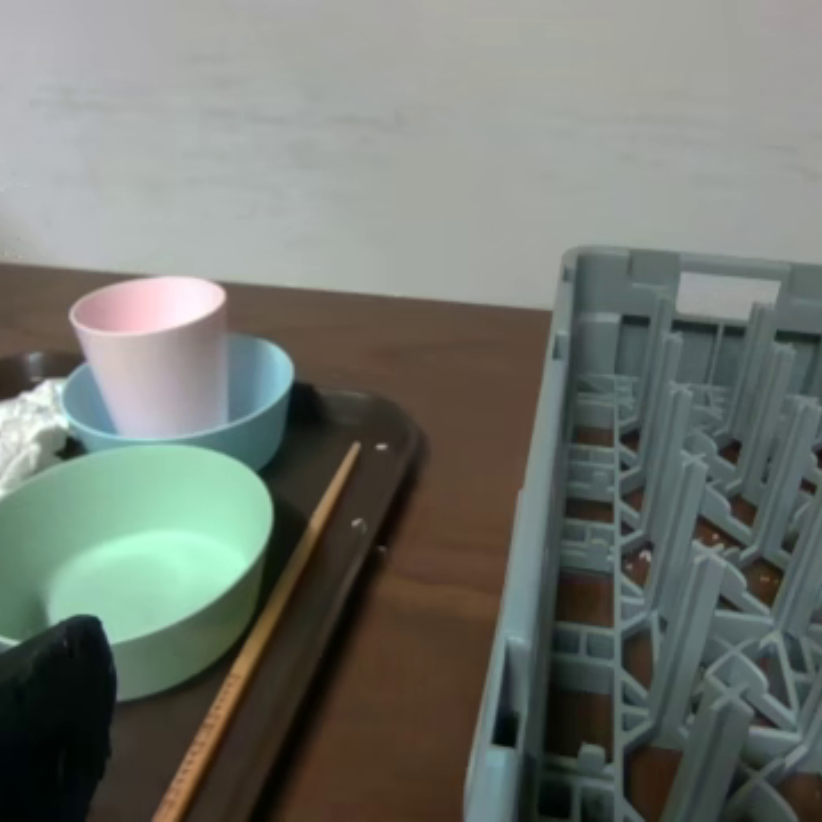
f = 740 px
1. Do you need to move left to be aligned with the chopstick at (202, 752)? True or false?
true
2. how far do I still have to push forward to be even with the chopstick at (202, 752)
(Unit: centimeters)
11.0 centimeters
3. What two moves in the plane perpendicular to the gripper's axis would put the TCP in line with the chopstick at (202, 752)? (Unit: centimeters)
left: 9.1 centimeters, then down: 14.4 centimeters
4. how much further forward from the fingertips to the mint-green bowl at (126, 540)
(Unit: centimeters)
21.0 centimeters
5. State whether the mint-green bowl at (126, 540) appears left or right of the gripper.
left
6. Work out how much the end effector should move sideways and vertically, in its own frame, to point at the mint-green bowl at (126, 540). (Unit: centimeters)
left: 15.5 centimeters, then down: 12.5 centimeters
